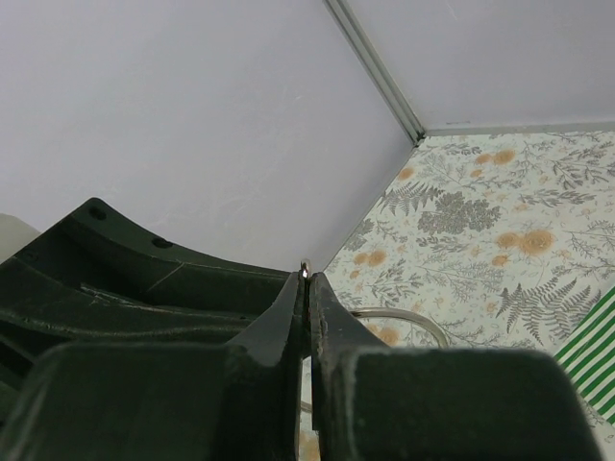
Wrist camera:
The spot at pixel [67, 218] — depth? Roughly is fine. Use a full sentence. In camera coordinates, the spot at pixel [67, 218] has a depth of 17 cm.
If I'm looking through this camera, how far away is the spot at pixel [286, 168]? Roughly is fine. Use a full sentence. In camera coordinates, the spot at pixel [286, 168] has a depth of 81 cm.
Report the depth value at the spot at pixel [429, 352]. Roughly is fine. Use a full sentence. The spot at pixel [429, 352] has a depth from the camera of 3 cm.
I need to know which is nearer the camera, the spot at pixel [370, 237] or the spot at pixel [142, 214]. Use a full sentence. Looking at the spot at pixel [370, 237] and the spot at pixel [142, 214], the camera sits closer to the spot at pixel [142, 214].
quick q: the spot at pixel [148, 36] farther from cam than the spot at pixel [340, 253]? no
